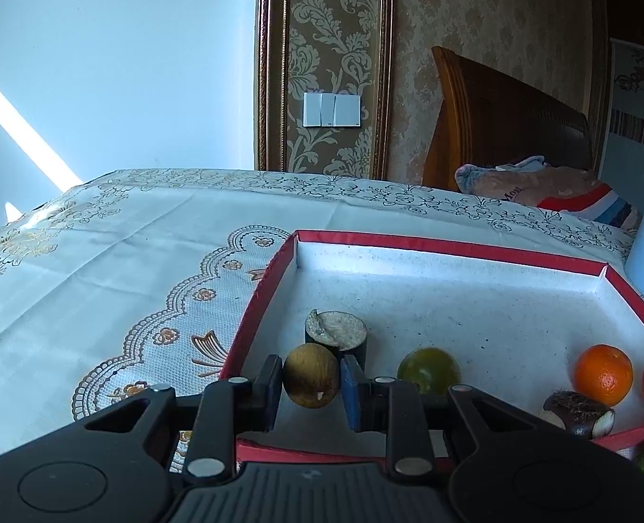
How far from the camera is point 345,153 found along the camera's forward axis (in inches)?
37.50

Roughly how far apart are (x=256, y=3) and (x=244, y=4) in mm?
32

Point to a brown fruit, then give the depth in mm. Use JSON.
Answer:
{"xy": [311, 383], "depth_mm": 137}

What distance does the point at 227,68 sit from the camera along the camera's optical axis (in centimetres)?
71.9

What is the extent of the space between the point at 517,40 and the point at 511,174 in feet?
2.678

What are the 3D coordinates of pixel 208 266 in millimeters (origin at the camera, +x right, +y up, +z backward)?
(-98, -4, -298)

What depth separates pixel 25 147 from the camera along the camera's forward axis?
0.564m

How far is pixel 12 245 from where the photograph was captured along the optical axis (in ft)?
1.059

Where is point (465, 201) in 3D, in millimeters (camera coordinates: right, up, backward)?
(225, 95, -519)

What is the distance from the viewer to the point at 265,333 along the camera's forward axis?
0.207 m

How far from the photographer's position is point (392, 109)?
1035 mm

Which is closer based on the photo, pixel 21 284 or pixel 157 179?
pixel 21 284

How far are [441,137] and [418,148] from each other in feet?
0.309

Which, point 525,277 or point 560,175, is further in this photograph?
point 560,175

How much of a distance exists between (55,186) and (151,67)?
0.356m

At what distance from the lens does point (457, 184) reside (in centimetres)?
108.2

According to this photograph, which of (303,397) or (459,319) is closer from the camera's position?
(303,397)

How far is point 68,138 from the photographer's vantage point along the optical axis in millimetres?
620
